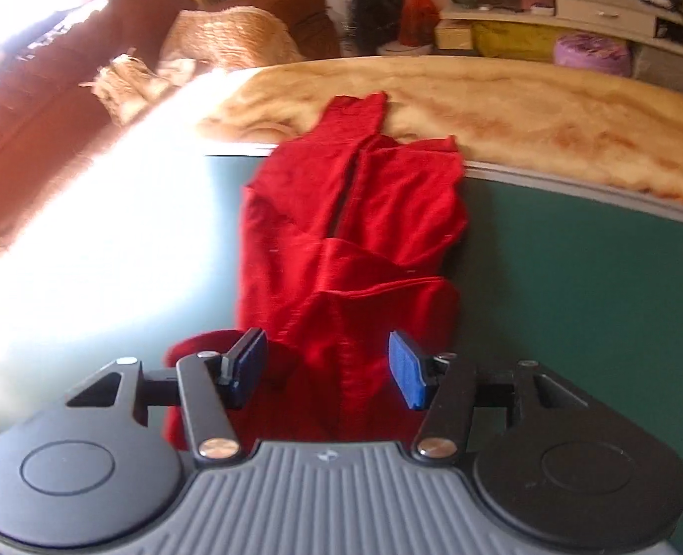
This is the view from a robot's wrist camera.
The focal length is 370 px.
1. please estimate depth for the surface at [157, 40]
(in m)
The surface at [157, 40] sits about 1.181 metres away.
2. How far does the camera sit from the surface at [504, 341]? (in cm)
Estimated at 20.5 centimetres.
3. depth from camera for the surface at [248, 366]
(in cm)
Roughly 11.2 centimetres.
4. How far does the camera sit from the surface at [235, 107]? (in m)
Depth: 0.549 metres.
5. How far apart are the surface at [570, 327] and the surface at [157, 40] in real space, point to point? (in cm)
roughly 168.9 centimetres
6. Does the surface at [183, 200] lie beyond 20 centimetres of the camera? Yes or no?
Yes
